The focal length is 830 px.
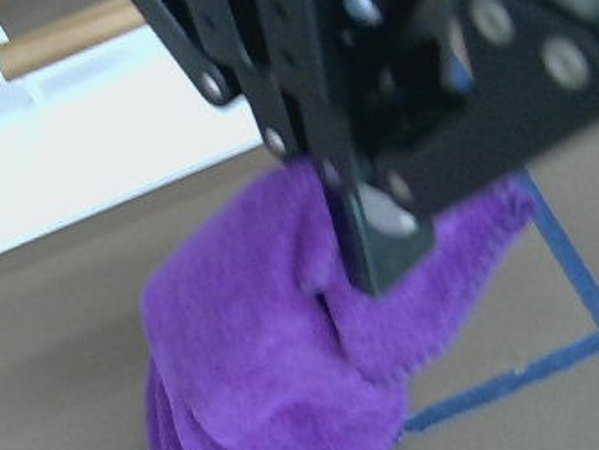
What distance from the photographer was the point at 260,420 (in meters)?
0.241

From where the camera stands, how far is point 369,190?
0.143 m

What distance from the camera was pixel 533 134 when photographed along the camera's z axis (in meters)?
0.107

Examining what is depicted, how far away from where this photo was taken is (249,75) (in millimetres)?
141

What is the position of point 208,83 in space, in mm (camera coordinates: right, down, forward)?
(-17, -26, 152)

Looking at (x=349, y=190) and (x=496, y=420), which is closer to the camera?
(x=349, y=190)

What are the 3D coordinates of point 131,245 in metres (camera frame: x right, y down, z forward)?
(-0.082, 0.010, 0.399)

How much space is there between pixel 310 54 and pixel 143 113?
0.313m

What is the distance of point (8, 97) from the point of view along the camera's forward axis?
0.427 meters

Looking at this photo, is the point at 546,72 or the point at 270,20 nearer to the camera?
the point at 546,72

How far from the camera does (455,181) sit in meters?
0.125

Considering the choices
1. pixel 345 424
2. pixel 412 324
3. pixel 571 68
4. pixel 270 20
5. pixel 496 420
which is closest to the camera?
pixel 571 68

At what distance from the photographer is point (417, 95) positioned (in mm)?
132

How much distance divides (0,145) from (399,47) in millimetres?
336

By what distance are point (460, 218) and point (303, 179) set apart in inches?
1.64

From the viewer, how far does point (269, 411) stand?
24.1cm

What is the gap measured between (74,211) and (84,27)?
0.110 meters

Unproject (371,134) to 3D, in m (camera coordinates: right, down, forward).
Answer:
(0.011, -0.014, 0.135)

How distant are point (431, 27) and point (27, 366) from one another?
0.308 meters

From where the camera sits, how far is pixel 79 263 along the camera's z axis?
1.301 ft

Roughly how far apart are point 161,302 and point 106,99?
22.6 cm

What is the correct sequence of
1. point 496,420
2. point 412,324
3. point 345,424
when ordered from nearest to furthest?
point 412,324 < point 345,424 < point 496,420

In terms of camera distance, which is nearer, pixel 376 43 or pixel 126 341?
pixel 376 43
